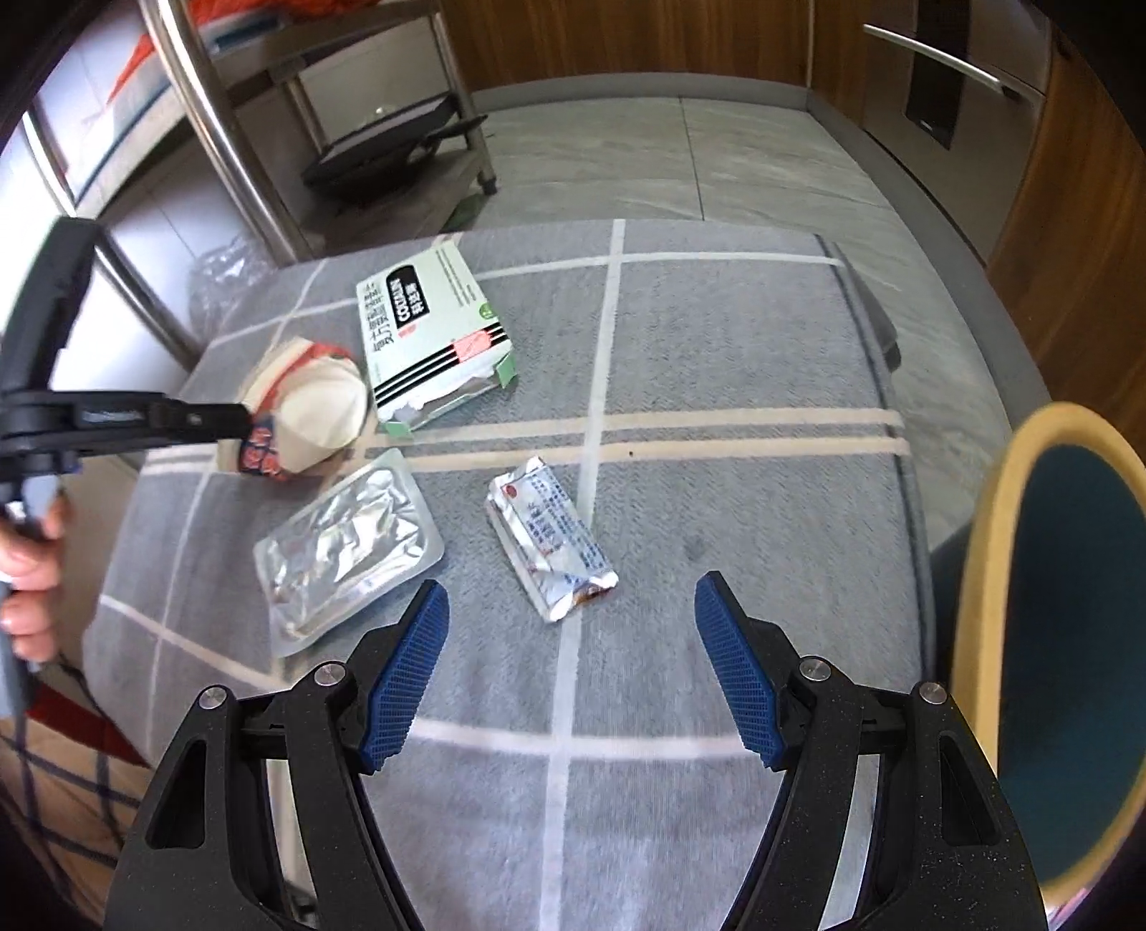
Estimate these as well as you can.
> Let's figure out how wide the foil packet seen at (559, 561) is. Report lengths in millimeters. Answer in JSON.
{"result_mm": 30}
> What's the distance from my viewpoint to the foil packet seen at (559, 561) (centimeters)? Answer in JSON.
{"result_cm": 14.4}
